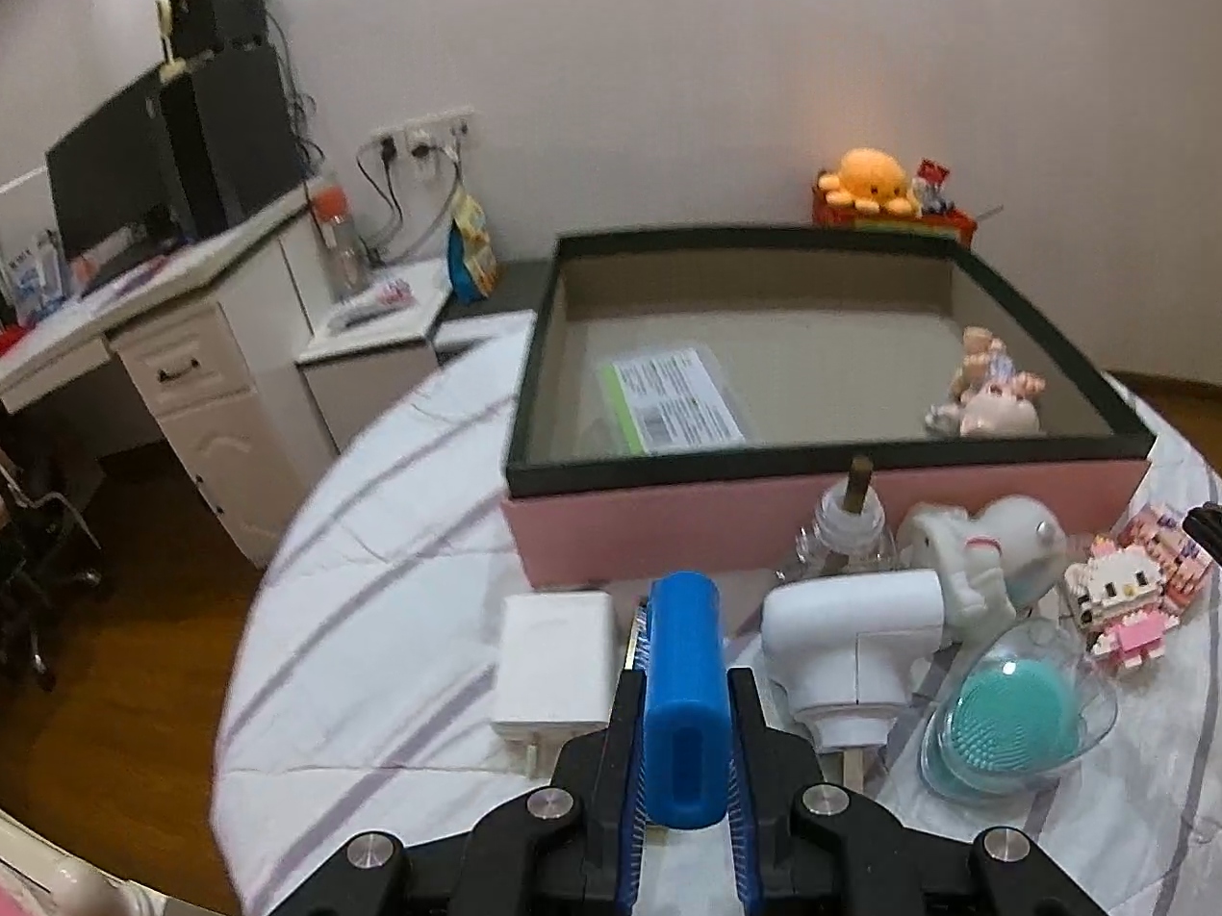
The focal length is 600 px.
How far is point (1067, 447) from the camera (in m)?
0.201
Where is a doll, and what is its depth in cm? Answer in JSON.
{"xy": [991, 392], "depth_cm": 25.2}
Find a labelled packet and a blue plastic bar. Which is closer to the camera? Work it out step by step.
Labelled packet: at (674, 401), depth: about 24.8 cm
Blue plastic bar: at (683, 709), depth: about 9.4 cm
Comparison: 9.4 < 24.8
Closer: blue plastic bar
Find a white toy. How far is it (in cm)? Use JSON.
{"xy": [991, 536], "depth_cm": 18.9}
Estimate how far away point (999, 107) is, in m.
0.979
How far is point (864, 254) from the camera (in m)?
0.361
